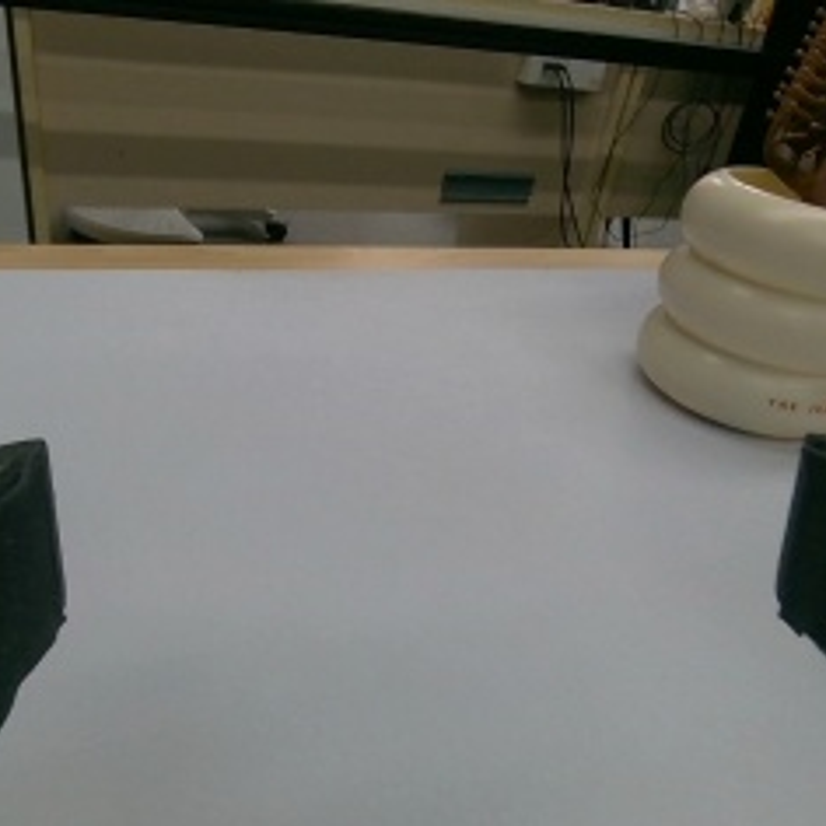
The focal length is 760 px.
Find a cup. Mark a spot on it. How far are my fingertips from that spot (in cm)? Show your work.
Where the fingertips would meet: at (405, 470), depth ≈ 11.4 cm
Cup: at (789, 299), depth ≈ 30.4 cm
Forward = object depth - fingertip depth = 30.4 - 11.4 = 19.0 cm
Right of the fingertips ≈ 17.1 cm
Down from the fingertips ≈ -5.6 cm
Total distance = sqrt(forward^2 + right^2 + down^2) = sqrt(19.0^2 + 17.1^2 + (-5.6)^2) = 26.2 cm
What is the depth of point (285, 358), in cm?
35.1
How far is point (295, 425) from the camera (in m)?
0.303
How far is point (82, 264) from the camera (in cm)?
46.9
